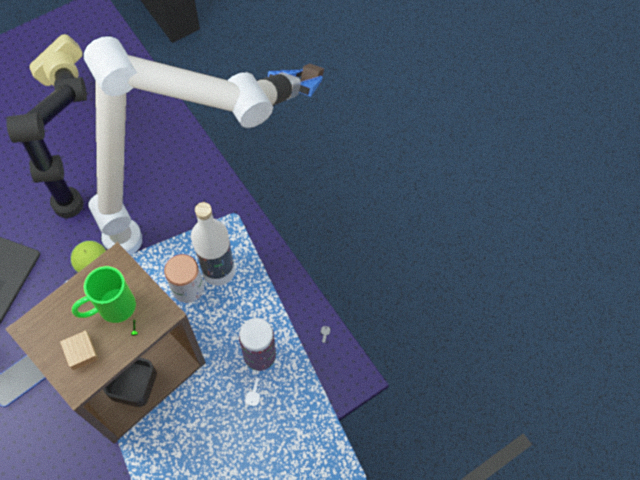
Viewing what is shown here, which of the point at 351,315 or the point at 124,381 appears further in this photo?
the point at 351,315

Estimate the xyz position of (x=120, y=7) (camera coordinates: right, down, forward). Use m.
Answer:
(-0.851, -0.992, 3.256)

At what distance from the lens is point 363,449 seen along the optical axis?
2486 millimetres

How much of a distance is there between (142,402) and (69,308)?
30.3 centimetres

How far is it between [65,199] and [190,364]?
1.594ft

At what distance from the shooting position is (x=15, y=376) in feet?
5.34

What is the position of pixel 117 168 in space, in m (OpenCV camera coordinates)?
(-0.394, -0.139, 1.487)

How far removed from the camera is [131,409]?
5.231 ft

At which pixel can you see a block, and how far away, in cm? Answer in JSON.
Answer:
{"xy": [79, 350], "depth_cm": 131.9}

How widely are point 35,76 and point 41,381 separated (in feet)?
2.34

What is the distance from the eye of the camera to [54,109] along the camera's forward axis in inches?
63.44

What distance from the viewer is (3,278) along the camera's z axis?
5.643ft

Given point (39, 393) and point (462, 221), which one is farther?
point (462, 221)

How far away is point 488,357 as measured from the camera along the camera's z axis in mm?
2627

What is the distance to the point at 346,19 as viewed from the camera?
325.2 cm

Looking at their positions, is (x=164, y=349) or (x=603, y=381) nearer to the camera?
(x=164, y=349)

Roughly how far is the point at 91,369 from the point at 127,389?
11.57 inches

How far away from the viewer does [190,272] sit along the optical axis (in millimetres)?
1626

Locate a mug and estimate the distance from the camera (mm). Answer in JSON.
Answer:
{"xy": [106, 290], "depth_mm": 1378}
